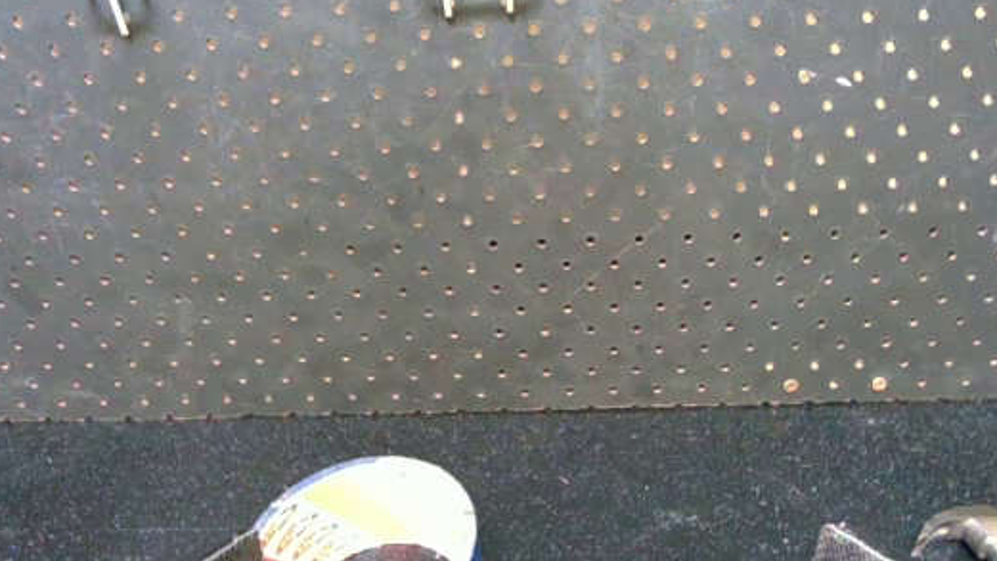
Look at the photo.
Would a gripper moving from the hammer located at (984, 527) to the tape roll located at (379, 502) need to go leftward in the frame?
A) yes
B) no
A) yes
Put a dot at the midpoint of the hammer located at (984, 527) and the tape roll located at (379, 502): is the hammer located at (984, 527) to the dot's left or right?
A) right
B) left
A) right
